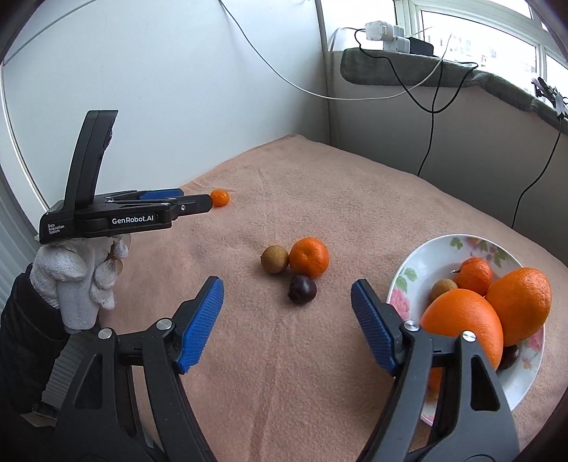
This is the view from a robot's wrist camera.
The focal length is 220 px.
Please report the distance between the lens and the spot at [359, 106].
=> approx. 42.8 centimetres
What's the distance from my viewpoint to the spot at [411, 329]?
=> approx. 6.6 centimetres
Looking at this photo, what's the depth of the spot at [117, 229]?
=> approx. 12.2 centimetres
